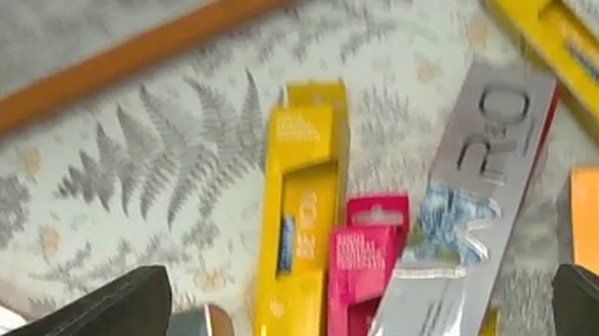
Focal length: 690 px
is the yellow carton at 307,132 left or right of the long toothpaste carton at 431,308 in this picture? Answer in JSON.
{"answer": "left"}
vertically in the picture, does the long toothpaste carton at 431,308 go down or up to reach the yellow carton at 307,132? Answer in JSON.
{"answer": "up"}
